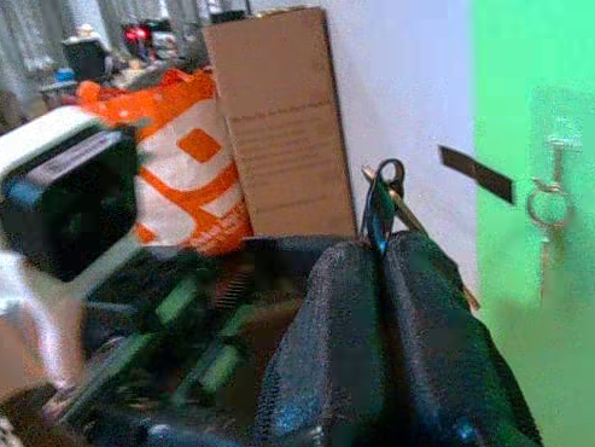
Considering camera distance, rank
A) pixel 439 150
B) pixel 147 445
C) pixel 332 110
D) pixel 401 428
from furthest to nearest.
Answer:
pixel 332 110 → pixel 439 150 → pixel 147 445 → pixel 401 428

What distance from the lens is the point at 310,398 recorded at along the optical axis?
59 millimetres

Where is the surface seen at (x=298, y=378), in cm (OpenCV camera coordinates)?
(0.0, 2.0, 6.3)

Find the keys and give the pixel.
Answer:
[383, 192]

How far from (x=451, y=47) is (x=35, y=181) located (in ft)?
0.924

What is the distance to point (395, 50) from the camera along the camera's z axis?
0.444 meters

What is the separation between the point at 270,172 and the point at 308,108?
115 mm

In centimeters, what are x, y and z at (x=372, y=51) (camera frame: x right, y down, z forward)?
(8.1, -18.5, 51.3)

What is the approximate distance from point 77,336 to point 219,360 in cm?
4.9

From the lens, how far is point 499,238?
0.319 m

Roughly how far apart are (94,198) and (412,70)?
1.066ft

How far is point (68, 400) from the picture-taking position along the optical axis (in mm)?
139

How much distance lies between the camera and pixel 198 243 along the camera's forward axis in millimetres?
876

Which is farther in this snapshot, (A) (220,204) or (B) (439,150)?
(A) (220,204)

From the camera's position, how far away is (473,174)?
0.337 metres

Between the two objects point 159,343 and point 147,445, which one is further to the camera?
point 159,343

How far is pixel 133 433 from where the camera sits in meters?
0.130

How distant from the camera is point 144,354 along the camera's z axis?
158mm
